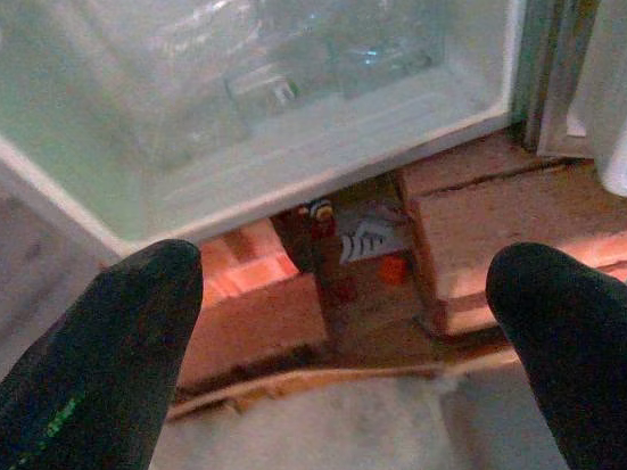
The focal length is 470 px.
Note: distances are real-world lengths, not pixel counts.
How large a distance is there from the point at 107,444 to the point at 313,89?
45.4cm

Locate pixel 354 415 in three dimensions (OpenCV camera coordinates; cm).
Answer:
(4.9, 21.7, 55.5)

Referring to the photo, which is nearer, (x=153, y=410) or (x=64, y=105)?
(x=153, y=410)

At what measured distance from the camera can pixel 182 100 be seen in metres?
0.46

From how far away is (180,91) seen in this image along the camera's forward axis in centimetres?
45.6

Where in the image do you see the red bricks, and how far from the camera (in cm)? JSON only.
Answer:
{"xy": [493, 220], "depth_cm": 42.6}

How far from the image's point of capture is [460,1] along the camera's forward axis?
415 millimetres

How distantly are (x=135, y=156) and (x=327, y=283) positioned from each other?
0.30 m

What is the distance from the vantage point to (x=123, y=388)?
0.221 feet

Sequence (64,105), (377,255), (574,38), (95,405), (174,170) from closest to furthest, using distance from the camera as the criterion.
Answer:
(95,405), (574,38), (64,105), (174,170), (377,255)

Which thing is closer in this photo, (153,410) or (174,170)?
(153,410)

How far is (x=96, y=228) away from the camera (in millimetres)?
432

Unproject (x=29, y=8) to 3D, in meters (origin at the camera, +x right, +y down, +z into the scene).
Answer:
(-0.223, -0.177, 0.369)

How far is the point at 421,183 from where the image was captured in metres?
0.47

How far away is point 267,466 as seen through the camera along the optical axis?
1.812 ft

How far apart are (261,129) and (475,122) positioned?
0.22m

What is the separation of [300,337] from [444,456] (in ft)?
0.68

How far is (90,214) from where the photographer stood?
1.388 feet
